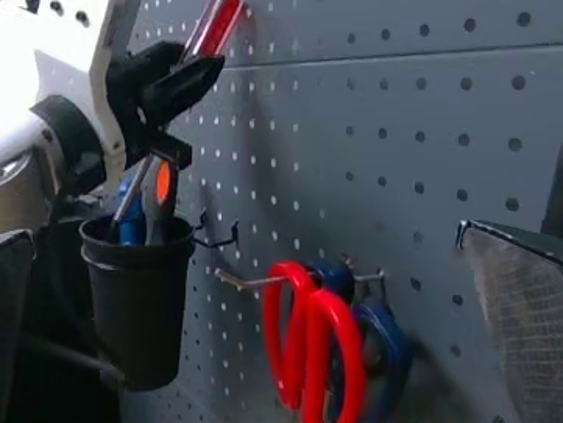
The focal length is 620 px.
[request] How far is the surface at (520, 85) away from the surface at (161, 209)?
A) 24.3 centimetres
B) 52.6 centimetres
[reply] A)
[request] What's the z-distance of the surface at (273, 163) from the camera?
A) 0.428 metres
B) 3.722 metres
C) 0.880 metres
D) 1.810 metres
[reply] A)
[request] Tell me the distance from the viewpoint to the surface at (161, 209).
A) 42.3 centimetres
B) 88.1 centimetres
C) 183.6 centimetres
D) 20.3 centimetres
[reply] A)
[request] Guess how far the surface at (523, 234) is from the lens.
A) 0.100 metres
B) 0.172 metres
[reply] A)
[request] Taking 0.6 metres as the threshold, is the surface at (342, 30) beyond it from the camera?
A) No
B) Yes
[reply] A)
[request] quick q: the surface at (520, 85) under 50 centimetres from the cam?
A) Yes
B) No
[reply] A)
